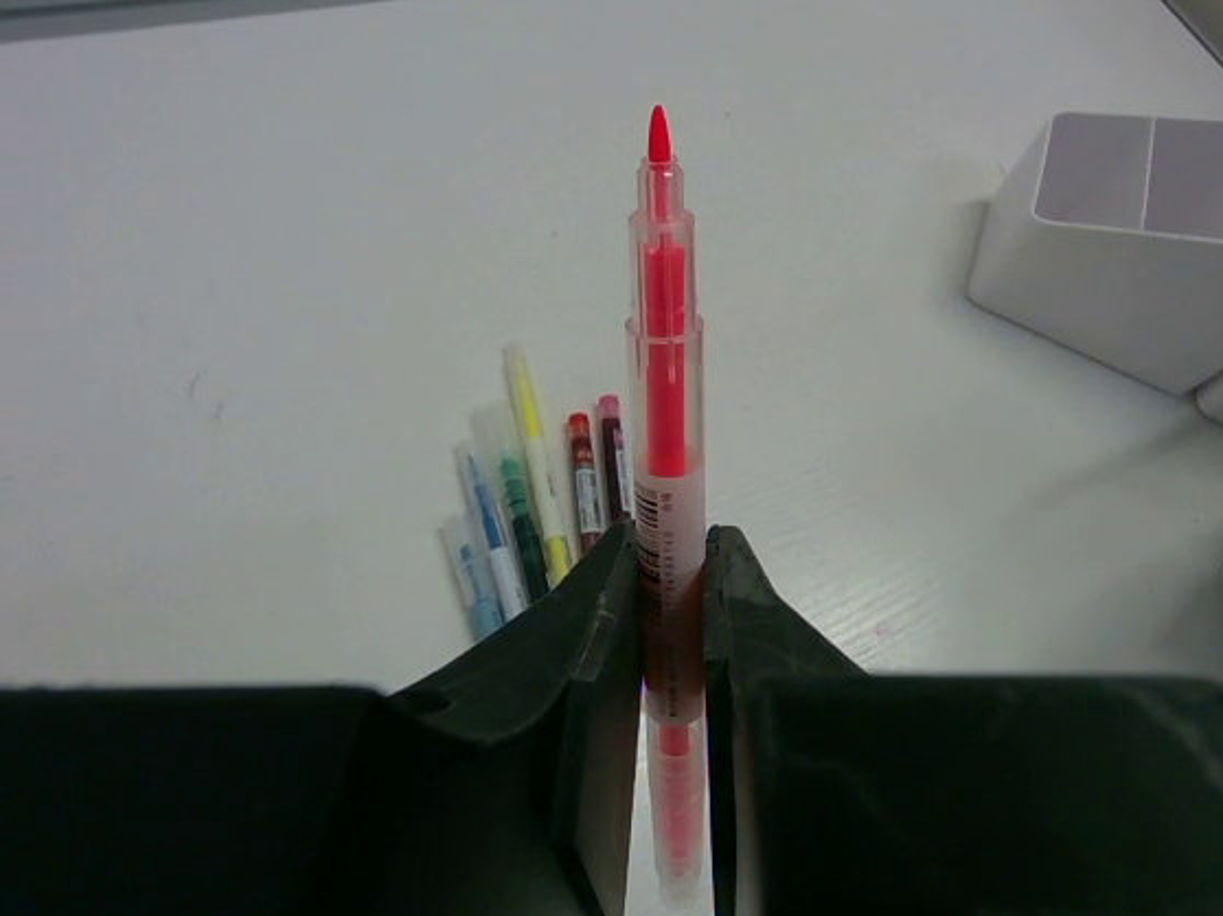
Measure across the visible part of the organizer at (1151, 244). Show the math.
Actual size ≈ 14.5 cm
Edges: (1179, 393), (1192, 122)
Apparent size = √((1192 − 1179)² + (393 − 122)²) = 271 px
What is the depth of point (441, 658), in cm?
33.1
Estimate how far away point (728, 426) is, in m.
0.409
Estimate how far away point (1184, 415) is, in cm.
48.2
